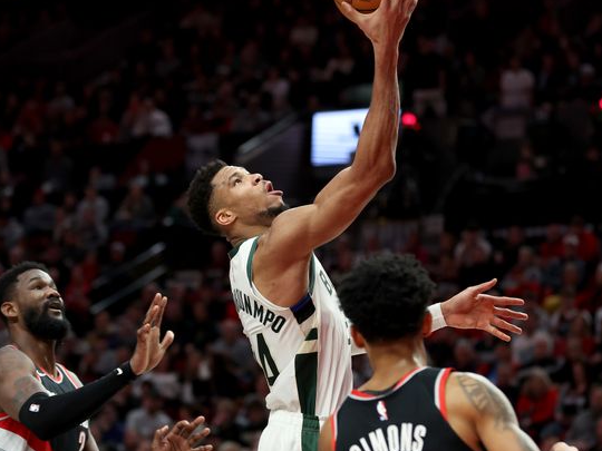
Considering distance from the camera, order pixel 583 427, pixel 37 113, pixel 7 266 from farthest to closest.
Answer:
pixel 37 113, pixel 7 266, pixel 583 427

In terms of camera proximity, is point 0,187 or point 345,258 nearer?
point 345,258

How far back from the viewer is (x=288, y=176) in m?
21.5

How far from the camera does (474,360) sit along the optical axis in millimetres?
14088

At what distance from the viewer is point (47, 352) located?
19.7ft

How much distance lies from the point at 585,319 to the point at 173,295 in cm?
651

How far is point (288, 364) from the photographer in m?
5.28

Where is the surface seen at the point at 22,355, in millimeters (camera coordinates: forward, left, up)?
(5751, 1235, -580)

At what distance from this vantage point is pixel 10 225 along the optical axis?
20.8 meters

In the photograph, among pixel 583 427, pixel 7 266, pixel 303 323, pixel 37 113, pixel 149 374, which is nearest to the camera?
pixel 303 323

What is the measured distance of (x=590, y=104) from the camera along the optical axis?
18.0 meters

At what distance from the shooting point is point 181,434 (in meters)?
5.83

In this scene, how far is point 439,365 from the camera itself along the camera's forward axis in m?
14.0

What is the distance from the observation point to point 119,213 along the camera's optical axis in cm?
2052

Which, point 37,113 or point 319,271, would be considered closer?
point 319,271

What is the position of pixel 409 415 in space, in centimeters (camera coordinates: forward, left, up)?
(383, -32, -57)

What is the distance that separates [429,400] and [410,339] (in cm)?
24

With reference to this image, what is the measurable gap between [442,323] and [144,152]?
16.4 m

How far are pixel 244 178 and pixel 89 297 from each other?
45.3 feet

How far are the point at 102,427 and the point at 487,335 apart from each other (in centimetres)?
481

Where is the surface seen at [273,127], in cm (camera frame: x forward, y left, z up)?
(2133, 45, 163)

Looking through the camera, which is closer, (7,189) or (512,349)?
(512,349)

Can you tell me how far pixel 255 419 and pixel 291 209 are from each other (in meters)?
9.43
